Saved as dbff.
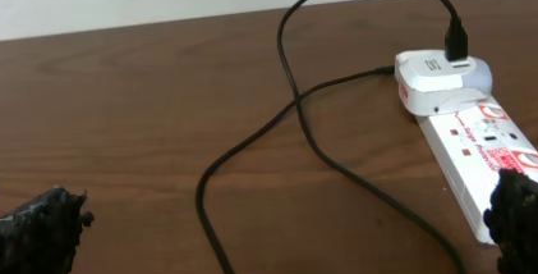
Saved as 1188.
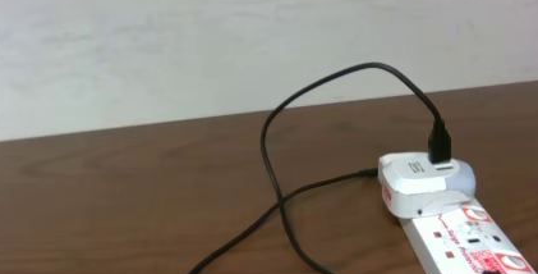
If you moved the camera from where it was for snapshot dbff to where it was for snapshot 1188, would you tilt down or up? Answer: up
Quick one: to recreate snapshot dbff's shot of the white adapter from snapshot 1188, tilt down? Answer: yes
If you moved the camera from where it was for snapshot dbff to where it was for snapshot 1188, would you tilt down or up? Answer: up
